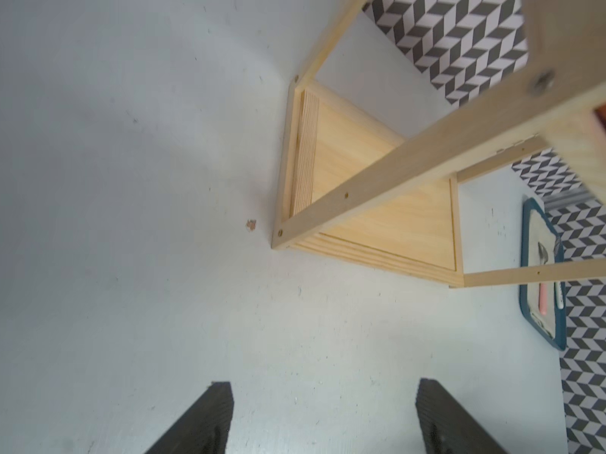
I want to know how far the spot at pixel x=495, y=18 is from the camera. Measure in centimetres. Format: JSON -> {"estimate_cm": 39.6}
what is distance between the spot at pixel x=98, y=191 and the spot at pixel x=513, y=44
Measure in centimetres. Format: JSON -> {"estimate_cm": 59.6}
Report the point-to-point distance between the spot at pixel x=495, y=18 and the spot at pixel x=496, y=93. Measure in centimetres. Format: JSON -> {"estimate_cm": 43.5}
